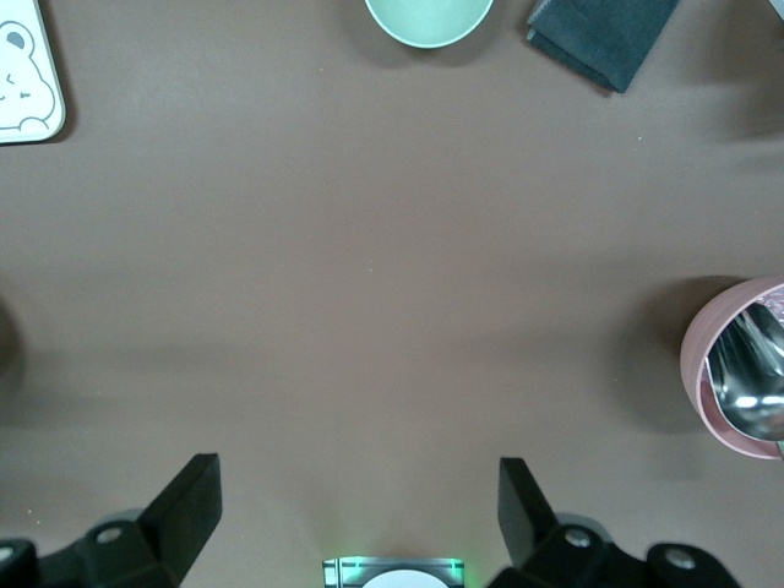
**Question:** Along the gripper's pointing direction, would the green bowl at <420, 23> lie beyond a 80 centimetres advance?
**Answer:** nope

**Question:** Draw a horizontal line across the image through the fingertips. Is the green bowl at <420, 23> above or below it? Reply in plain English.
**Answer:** The green bowl at <420, 23> appears above the fingertips in the image.

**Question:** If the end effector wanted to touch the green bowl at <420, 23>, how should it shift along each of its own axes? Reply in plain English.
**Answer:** In the end effector's own frame, reaching the green bowl at <420, 23> takes a move of 0.038 metres to the right, 0.285 metres up and 0.322 metres forward.

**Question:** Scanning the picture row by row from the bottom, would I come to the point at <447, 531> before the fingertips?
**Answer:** Yep.

